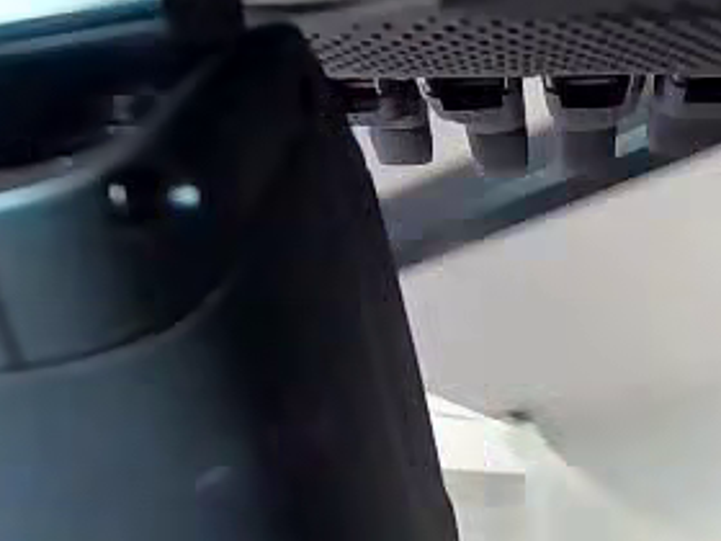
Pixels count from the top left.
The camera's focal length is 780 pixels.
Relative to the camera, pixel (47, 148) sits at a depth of 5.5 centimeters.
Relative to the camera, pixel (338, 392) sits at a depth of 6.2 centimeters.
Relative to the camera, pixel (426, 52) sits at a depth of 7.1 centimeters.
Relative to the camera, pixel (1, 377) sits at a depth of 4.9 centimeters.
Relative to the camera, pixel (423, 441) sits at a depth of 8.0 centimeters.
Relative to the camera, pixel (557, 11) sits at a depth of 6.4 centimeters.
